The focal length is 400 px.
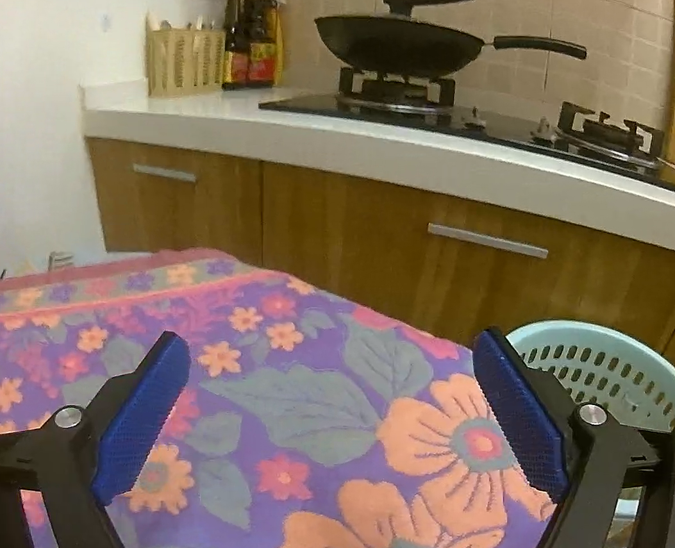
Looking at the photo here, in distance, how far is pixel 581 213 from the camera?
0.36m

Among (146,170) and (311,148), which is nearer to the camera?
(311,148)

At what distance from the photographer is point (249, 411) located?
0.22 m

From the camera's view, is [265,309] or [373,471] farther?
[265,309]

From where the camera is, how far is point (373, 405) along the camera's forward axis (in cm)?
23.1

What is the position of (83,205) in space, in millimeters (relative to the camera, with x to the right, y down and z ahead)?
(-494, -120, 644)

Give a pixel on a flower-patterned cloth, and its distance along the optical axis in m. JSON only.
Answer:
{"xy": [269, 420], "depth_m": 0.217}

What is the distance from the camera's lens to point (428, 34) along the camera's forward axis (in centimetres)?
51.6

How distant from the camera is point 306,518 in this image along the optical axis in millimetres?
166

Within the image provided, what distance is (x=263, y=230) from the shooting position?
1.796ft

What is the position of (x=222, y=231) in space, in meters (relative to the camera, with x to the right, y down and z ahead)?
(-0.174, -0.063, 0.576)

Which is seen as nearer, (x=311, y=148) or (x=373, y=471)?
(x=373, y=471)

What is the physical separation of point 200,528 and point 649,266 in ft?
1.65

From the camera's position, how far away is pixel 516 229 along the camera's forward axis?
412 mm

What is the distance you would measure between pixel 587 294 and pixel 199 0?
0.98 metres

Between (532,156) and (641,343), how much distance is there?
0.30 meters

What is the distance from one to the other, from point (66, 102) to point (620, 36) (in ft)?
3.97

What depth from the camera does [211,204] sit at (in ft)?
1.83
